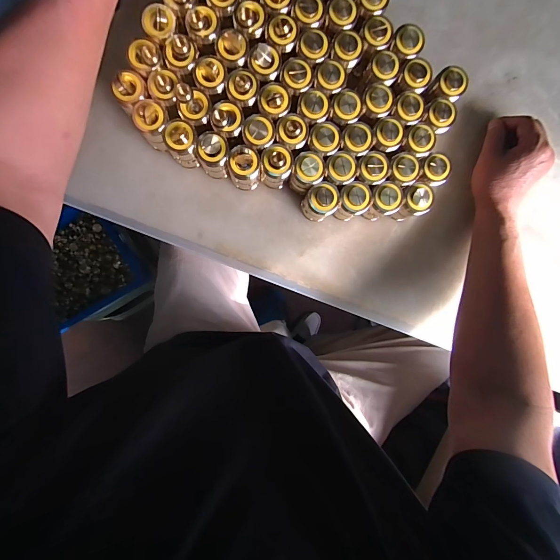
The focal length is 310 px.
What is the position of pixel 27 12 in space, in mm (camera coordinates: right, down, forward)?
(-190, -202, 237)

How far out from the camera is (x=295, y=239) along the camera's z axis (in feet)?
1.432

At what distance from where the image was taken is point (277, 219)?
0.435 m

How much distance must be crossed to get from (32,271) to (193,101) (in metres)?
0.258

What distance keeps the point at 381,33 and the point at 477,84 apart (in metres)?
0.178

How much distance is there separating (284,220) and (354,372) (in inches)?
13.70

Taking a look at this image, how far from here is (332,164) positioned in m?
0.375

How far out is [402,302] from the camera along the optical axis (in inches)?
17.77

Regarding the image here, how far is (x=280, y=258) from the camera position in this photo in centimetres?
43.8

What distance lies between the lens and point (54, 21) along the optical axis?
24.9cm

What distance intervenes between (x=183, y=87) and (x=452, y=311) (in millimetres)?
448

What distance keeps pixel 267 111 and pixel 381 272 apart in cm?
26.0

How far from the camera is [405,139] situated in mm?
381

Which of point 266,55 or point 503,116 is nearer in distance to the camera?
point 266,55

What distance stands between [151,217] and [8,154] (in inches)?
7.81

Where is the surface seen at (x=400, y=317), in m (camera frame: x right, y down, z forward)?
(0.173, 0.054, 0.453)

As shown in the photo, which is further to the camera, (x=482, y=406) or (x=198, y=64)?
(x=198, y=64)

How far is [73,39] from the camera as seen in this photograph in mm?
261

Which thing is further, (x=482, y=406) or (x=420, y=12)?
(x=420, y=12)

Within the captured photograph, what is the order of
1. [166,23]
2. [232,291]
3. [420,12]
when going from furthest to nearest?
1. [232,291]
2. [420,12]
3. [166,23]

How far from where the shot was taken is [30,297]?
218 millimetres

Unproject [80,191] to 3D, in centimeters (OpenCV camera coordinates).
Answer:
(-26.2, -11.6, 41.4)

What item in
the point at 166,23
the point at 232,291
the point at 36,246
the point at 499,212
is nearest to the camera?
the point at 36,246
